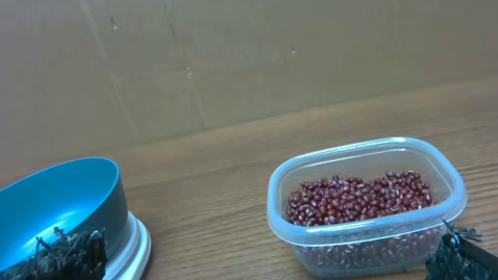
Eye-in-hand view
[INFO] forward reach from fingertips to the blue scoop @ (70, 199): 24.9 cm
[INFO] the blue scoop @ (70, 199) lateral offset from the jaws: Left by 23.8 cm
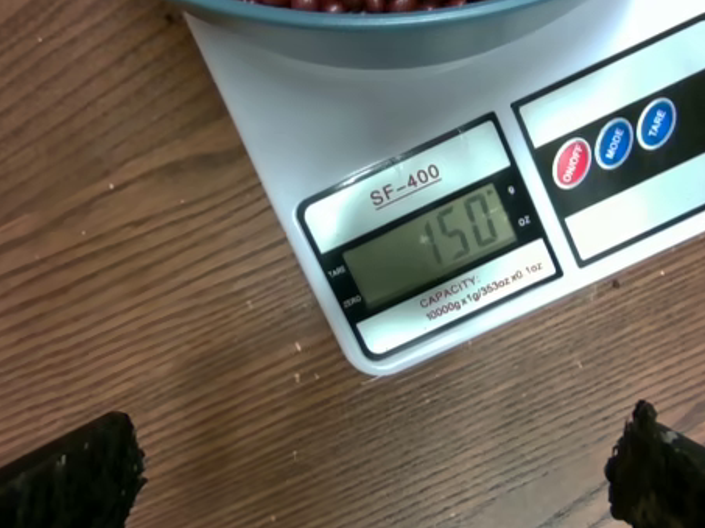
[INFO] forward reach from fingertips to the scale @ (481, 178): 8.2 cm
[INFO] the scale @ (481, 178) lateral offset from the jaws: Right by 3.0 cm
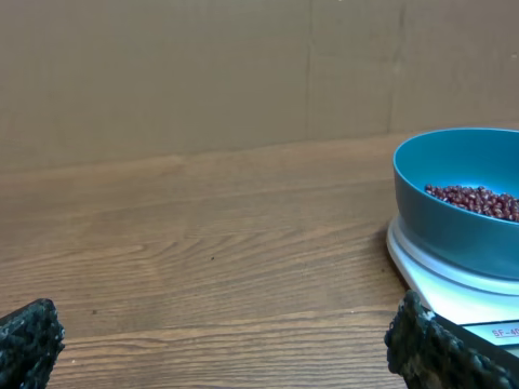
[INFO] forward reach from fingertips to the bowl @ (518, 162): 24.3 cm
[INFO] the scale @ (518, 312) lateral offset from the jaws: Right by 21.1 cm
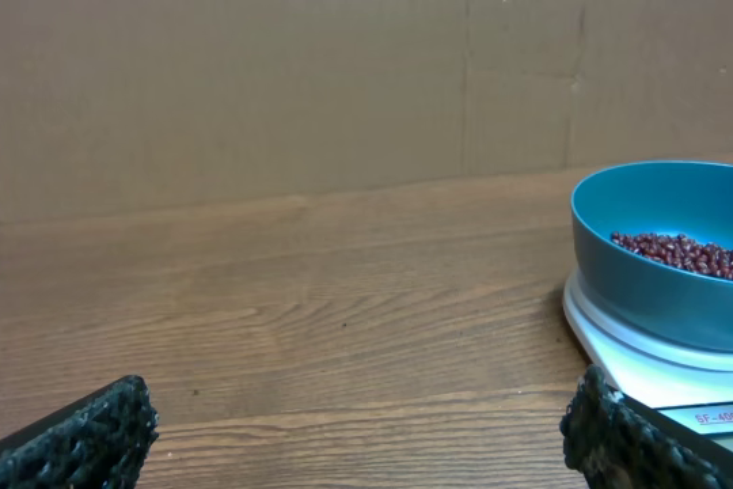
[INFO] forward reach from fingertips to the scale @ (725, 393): 12.2 cm
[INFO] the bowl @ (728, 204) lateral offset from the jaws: Right by 27.3 cm
